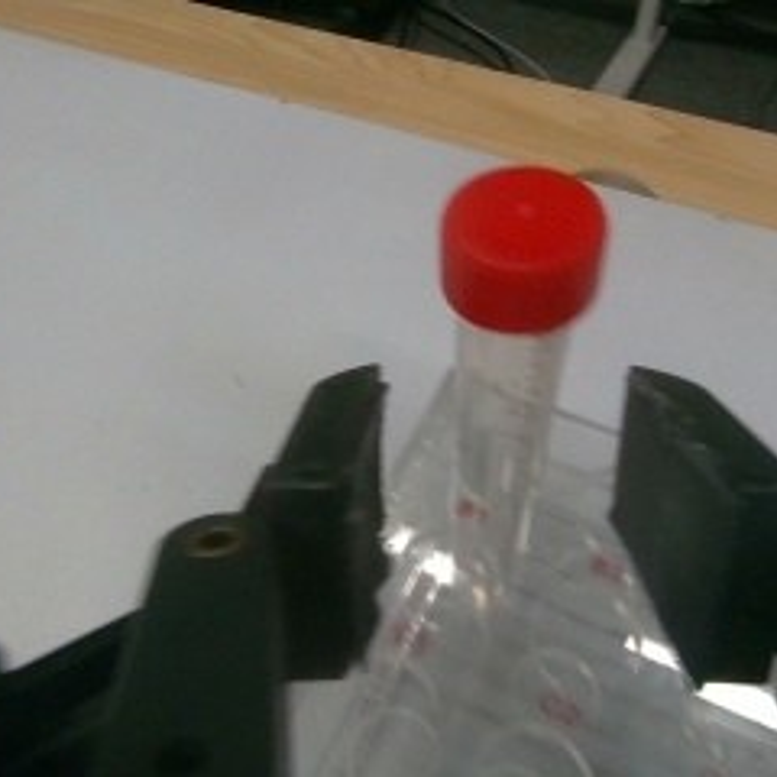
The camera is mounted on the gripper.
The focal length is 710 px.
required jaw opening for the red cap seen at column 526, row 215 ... 1.9 centimeters
